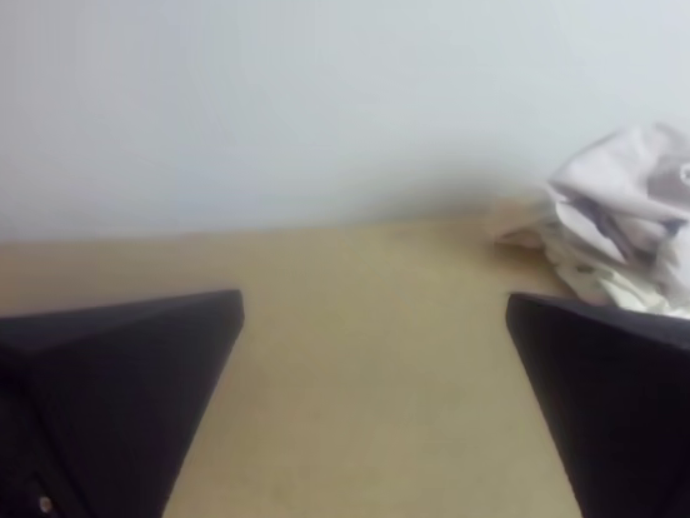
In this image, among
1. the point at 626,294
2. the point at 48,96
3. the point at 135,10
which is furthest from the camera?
the point at 48,96

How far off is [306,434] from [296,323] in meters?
0.139

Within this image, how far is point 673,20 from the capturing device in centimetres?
46.4

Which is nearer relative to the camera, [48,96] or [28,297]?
[28,297]

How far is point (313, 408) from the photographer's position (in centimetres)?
29.3

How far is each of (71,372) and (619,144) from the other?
39.4 centimetres

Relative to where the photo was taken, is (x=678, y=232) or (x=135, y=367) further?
(x=678, y=232)

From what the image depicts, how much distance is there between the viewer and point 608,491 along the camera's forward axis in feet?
0.199

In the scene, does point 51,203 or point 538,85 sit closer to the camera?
point 538,85

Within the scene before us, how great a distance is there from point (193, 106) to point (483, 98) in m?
0.483

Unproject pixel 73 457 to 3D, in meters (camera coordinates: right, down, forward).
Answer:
(-0.041, 0.032, 0.051)

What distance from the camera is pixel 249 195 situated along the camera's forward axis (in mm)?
734

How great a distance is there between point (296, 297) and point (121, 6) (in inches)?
24.79

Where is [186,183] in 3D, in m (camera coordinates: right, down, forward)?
(-0.293, -0.131, 0.745)

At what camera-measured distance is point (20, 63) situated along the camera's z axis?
69.5cm

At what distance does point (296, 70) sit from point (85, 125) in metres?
0.471

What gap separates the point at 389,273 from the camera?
454 millimetres

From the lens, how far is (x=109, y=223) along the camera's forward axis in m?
0.820

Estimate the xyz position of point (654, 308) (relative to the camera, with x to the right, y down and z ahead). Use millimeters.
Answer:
(237, 48, 270)

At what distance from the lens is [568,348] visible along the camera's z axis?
7.8cm

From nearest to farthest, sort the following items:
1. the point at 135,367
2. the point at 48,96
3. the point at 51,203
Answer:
the point at 135,367
the point at 48,96
the point at 51,203

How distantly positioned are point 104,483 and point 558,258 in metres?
0.411

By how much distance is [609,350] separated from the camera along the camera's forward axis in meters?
0.064
